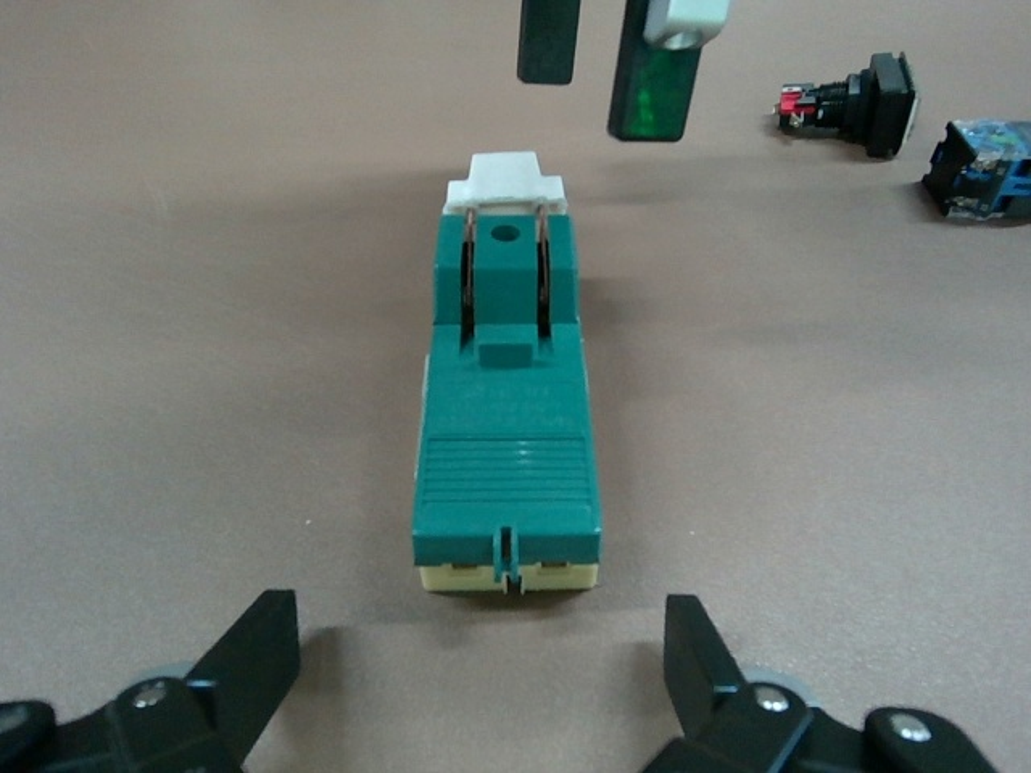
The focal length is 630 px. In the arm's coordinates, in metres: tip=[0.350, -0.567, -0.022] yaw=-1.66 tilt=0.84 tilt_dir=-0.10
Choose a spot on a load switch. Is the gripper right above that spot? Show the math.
Load switch: at (508, 437)
Where the gripper would land: (481, 629)
Error right in the image ≈ 0.007 m
Error up in the image ≈ 0.032 m
Image right, in the arm's axes = (cos(yaw), sin(yaw)) = (cos(-1.66), sin(-1.66)) = (-0.089, -0.996)
Image up, in the arm's axes = (-sin(yaw), cos(yaw)) = (0.996, -0.089)
Move = error right · image right + error up · image up = 0.007 · (-0.089, -0.996) + 0.032 · (0.996, -0.089) = (0.031, -0.010) m
New position = tip + move = (0.350, -0.567) + (0.031, -0.010) = (0.381, -0.577) m
Length of the move = √(0.031² + (-0.010)²) = 0.033 m
Lined up (within 0.02 m)? 0.033 ≥ 0.02, so no
